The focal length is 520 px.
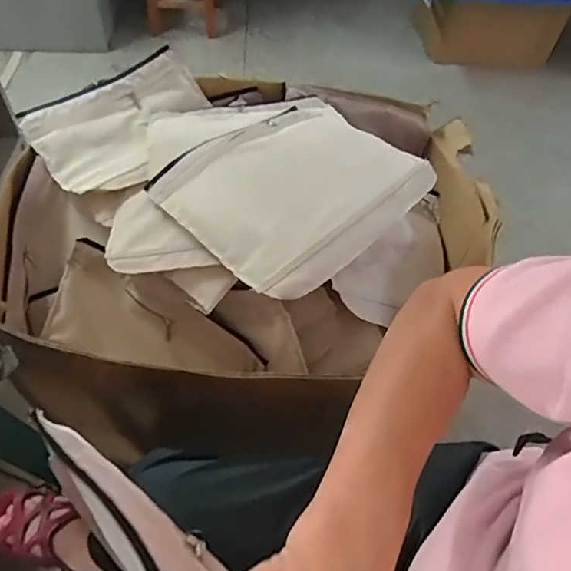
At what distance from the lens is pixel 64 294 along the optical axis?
668mm

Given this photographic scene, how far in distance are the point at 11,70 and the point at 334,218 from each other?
5.181ft

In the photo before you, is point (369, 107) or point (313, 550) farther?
point (369, 107)

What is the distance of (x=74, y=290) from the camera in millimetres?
659

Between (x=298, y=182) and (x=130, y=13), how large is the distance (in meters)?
1.610

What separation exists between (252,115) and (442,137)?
31.8 cm

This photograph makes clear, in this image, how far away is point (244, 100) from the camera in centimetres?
85.8

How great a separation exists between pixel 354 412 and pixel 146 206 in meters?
0.408

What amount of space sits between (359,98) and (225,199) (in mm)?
368

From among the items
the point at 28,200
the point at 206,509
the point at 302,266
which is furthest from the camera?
the point at 28,200

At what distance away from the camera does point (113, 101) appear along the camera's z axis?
80.6 centimetres

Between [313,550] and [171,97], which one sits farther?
[171,97]

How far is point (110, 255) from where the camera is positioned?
1.955 feet

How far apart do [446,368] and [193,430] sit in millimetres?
446

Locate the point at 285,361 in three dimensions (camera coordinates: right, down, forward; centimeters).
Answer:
(-0.1, 8.7, 61.4)

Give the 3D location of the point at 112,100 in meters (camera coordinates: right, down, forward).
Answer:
(-0.277, -0.295, 0.805)

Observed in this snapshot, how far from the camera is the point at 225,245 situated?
0.581 metres

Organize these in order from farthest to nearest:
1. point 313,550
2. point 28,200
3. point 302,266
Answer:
point 28,200 → point 302,266 → point 313,550

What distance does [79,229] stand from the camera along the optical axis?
692 millimetres

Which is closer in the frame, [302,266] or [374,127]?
[302,266]

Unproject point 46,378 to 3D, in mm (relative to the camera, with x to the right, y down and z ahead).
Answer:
(-298, 115, 652)

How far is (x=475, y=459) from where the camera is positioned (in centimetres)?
53.6

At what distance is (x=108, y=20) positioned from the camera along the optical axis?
1.719 meters
